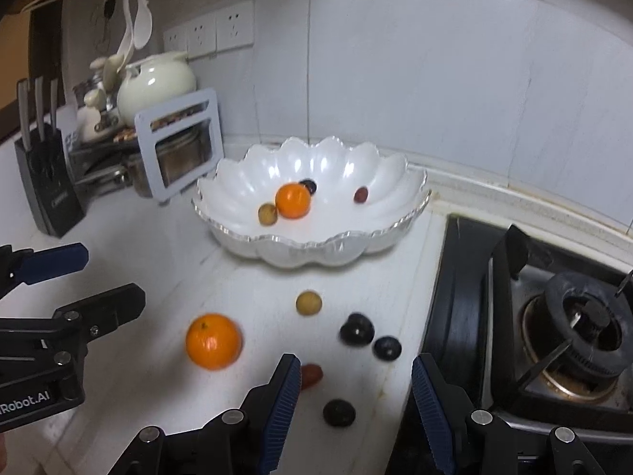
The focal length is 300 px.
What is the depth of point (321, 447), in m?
0.179
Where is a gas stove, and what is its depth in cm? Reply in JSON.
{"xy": [582, 334], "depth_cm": 20.7}
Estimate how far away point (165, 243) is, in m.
0.338
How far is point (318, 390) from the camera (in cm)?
21.2
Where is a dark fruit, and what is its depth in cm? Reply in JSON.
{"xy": [339, 412], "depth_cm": 18.9}
